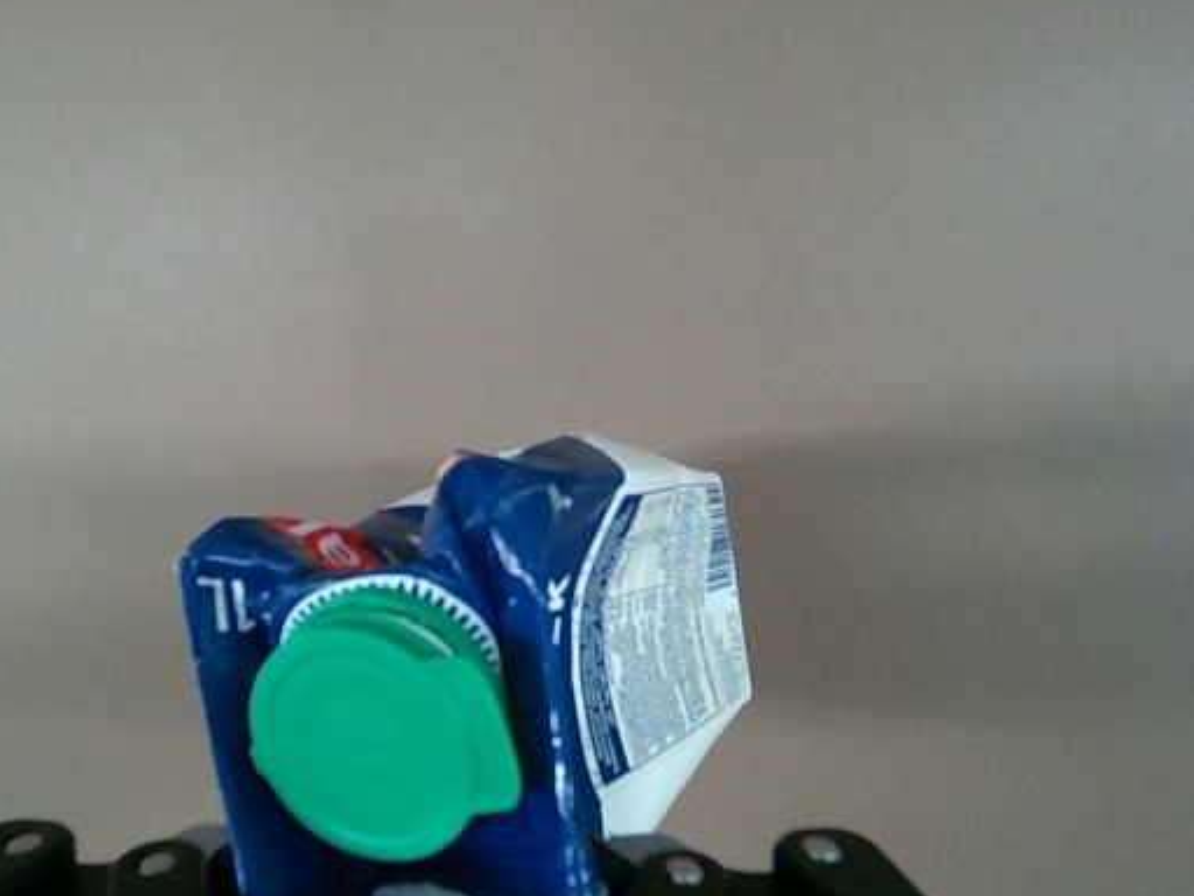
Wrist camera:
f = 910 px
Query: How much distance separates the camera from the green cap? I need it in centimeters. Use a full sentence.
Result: From where the picture was taken, the green cap is about 10 cm away.
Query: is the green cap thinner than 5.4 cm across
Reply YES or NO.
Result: YES
